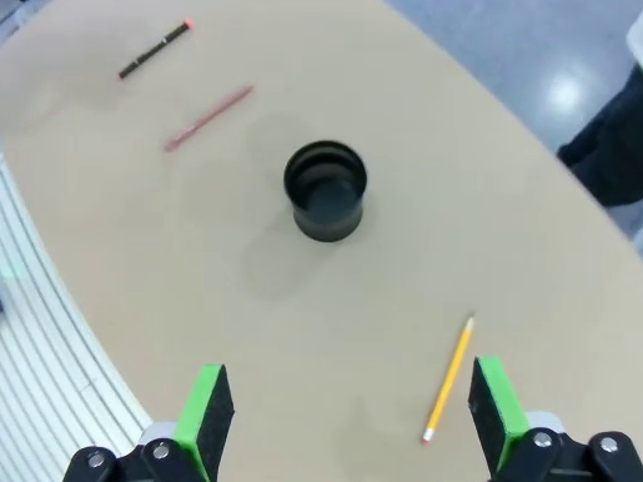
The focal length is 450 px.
Input: Give me the depth of point (603, 420).
Output: 45.6 centimeters
Input: Find how much deeper point (161, 65) is than point (119, 330) in this image.
Output: 9.0 centimeters
Input: I'd like the distance from the camera to point (240, 159).
Output: 56.0 centimeters
Input: Point (240, 219) is how far from the camera?
Output: 54.1 centimeters
Input: Give me the depth of point (430, 230).
Output: 52.7 centimeters
Input: How far from the camera would you say point (357, 86) is?
Output: 57.8 centimeters
Input: Estimate, in the real 3D scene, the distance from point (240, 219) to point (357, 86).
Output: 23.2 centimeters
